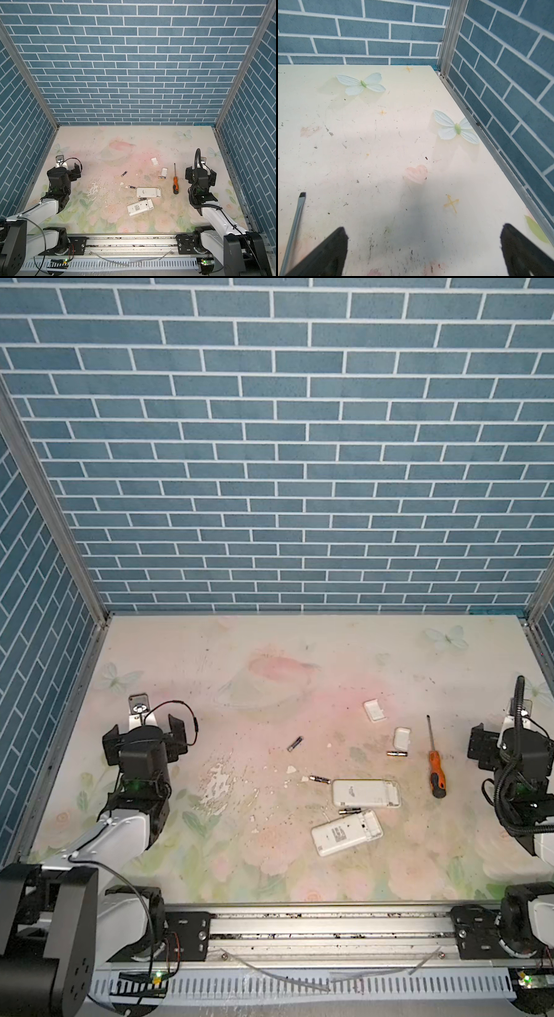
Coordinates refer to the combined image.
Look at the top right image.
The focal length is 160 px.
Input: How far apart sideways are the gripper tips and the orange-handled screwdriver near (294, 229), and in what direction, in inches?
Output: left: 5.7 inches
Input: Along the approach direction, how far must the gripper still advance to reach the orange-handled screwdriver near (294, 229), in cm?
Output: 5.7 centimetres
